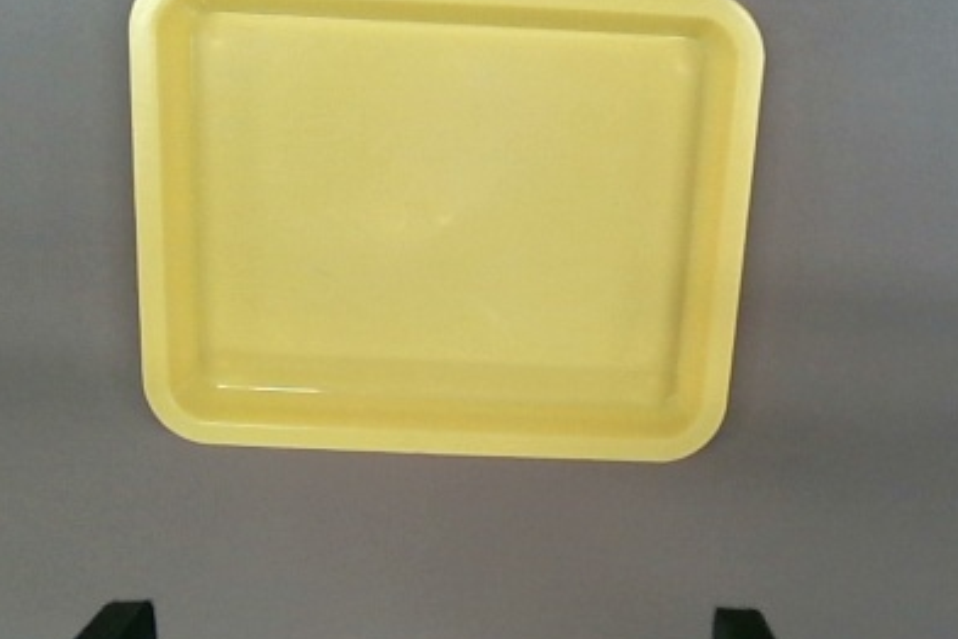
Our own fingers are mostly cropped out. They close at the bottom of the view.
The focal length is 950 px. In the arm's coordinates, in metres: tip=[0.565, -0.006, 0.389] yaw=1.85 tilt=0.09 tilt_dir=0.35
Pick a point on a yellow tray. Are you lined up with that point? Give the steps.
Yellow tray: at (439, 198)
Spot straight below the gripper: (478, 252)
Offset right in the image ≈ -0.022 m
Offset up in the image ≈ 0.032 m
Image right, in the arm's axes = (cos(yaw), sin(yaw)) = (cos(1.85), sin(1.85)) = (-0.276, 0.961)
Image up, in the arm's axes = (-sin(yaw), cos(yaw)) = (-0.961, -0.276)
Move = offset right × image right + offset up × image up = -0.022 × (-0.276, 0.961) + 0.032 × (-0.961, -0.276) = (-0.025, -0.030) m
Target = tip + move = (0.565, -0.006) + (-0.025, -0.030) = (0.540, -0.036) m
Distance to move = √((-0.025)² + (-0.030)²) = 0.039 m
Lined up (within 0.02 m)? 0.039 ≥ 0.02, so no
